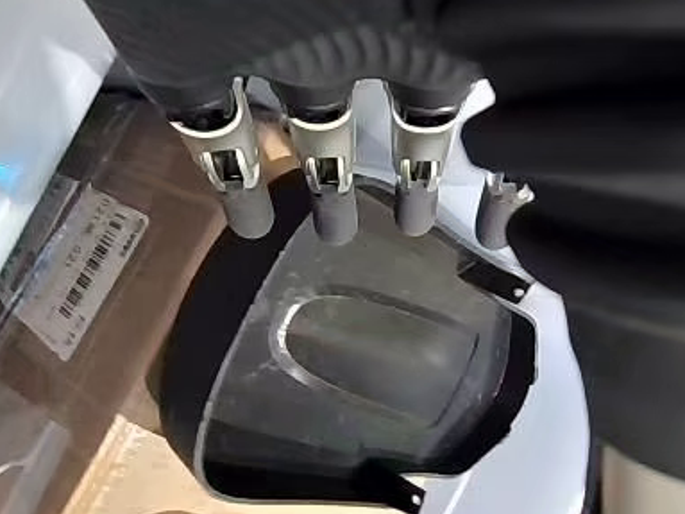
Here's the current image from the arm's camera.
From this vantage point, how far off is the point at x=154, y=38? Give it in centimetres. No need to be exact.
Answer: 9
Find the distance between the point at x=397, y=351 and the camera. Give it in centimetres. No need to be exact.
Answer: 32
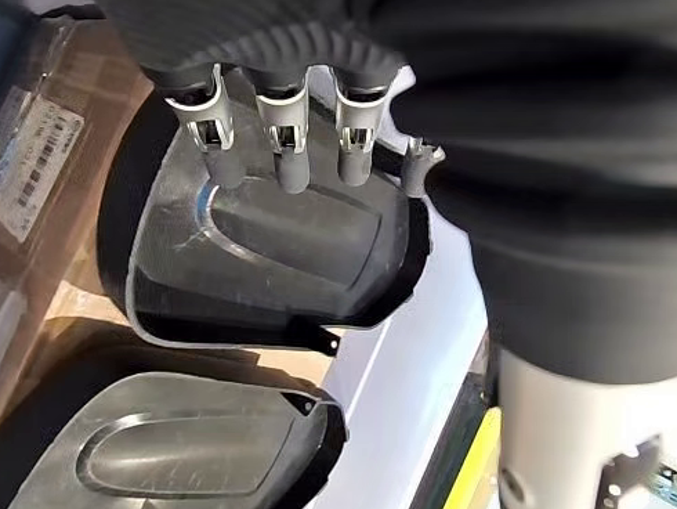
From this vantage point, how far off is the point at x=180, y=282? Give it in centimetres. No need to be exact.
Answer: 24
Find the distance between the point at x=125, y=336 and the camera. Give it in centimetres. No need to be exact.
Answer: 22
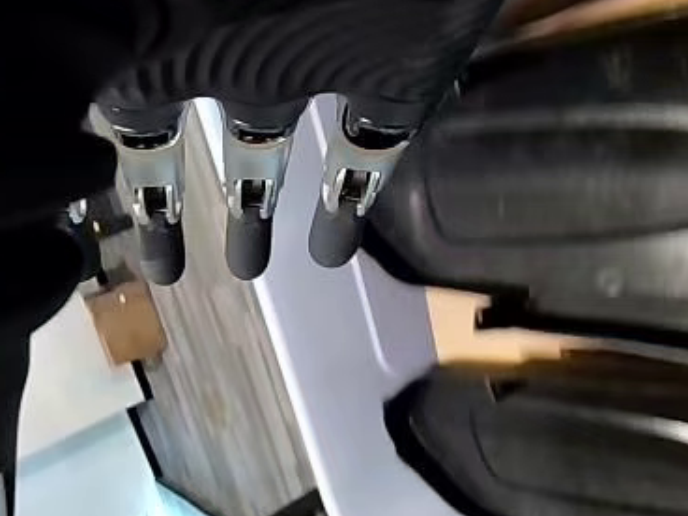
From this vantage point, how far off is the point at x=522, y=219? Give it in centimetres. No need to be exact.
Answer: 38
Find the distance between the point at x=339, y=496 and the camera. Give it in centimetres. No need to be exact.
Answer: 53
